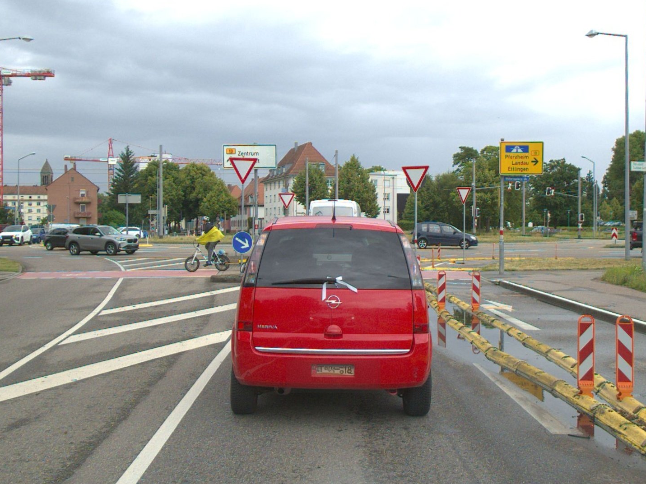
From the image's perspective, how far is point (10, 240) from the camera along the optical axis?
61119 mm

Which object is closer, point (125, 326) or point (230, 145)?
point (125, 326)

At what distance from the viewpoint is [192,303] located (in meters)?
15.0

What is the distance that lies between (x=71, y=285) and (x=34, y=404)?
50.6ft

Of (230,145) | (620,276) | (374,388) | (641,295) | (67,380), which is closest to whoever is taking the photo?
(374,388)

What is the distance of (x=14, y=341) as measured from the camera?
10491 millimetres

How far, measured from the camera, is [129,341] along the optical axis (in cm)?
1012

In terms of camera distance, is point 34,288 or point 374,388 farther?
point 34,288

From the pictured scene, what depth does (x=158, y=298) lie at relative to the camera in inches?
643

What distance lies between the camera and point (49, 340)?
1047cm

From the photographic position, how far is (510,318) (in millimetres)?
12934

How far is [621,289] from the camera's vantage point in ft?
55.6

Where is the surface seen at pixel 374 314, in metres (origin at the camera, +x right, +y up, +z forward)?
(0.39, -0.53, 5.59)

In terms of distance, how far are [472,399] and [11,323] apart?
29.7 ft

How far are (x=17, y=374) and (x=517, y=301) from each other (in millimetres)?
10899

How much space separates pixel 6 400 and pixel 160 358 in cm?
211

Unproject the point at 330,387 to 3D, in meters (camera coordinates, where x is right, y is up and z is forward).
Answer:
(0.06, -1.06, 5.57)

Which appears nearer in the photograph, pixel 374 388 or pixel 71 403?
pixel 374 388

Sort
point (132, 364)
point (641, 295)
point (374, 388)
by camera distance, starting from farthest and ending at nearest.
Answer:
point (641, 295), point (132, 364), point (374, 388)

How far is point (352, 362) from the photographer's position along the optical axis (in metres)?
5.56

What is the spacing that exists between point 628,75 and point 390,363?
3030 centimetres

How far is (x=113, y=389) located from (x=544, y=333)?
6800mm

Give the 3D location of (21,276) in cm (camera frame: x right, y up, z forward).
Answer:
(-1069, -117, 2625)
